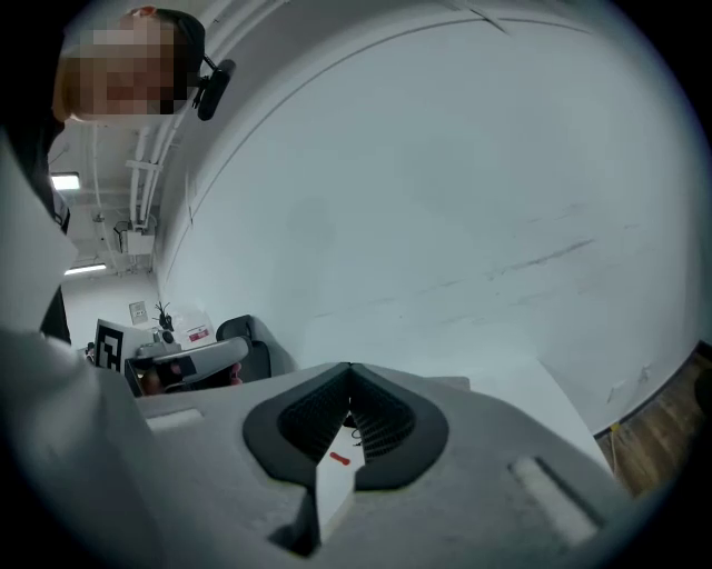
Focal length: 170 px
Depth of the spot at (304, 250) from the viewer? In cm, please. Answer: From the viewpoint of this photo, the spot at (304, 250) is 63.9 centimeters away.
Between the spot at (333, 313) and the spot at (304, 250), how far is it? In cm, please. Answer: The straight-line distance between the spot at (304, 250) and the spot at (333, 313) is 27.1 centimeters.
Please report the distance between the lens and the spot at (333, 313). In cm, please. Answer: The depth of the spot at (333, 313) is 62.1 centimeters.
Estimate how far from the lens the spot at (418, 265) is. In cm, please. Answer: The spot at (418, 265) appears at a camera distance of 47.4 centimeters.
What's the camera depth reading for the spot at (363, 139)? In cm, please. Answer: Seen from the camera, the spot at (363, 139) lies at a depth of 48.2 centimeters.
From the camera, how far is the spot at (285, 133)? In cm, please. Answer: Measured from the camera, the spot at (285, 133) is 60.7 centimeters away.
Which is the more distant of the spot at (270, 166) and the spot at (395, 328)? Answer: From the camera's viewpoint, the farther of the spot at (270, 166) and the spot at (395, 328) is the spot at (270, 166).
